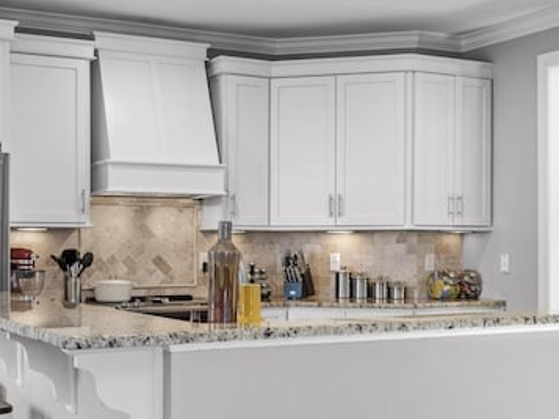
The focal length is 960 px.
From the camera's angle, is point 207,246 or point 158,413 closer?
point 158,413

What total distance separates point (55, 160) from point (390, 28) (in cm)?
216

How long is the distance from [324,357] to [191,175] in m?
3.36

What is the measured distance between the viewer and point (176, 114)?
18.4 feet

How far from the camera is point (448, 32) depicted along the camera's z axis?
595cm

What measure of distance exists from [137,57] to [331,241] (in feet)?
5.55

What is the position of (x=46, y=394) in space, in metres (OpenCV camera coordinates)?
(-0.77, 0.61, 3.11)

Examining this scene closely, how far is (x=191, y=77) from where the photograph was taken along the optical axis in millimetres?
5741

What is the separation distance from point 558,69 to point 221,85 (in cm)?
196

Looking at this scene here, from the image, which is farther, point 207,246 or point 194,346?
point 207,246

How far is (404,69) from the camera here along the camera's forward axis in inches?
225

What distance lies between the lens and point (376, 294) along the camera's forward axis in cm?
593

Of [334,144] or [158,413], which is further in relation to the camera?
[334,144]

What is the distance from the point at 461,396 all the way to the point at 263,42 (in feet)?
12.9

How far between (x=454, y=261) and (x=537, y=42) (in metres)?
1.45

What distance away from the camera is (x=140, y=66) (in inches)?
220

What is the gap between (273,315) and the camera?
5643mm

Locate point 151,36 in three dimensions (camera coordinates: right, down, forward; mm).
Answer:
(-765, -1029, 5732)

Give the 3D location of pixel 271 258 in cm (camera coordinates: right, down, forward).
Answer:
(-5, 32, 613)

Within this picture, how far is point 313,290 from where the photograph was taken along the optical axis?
6042mm

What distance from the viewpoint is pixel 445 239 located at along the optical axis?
609cm
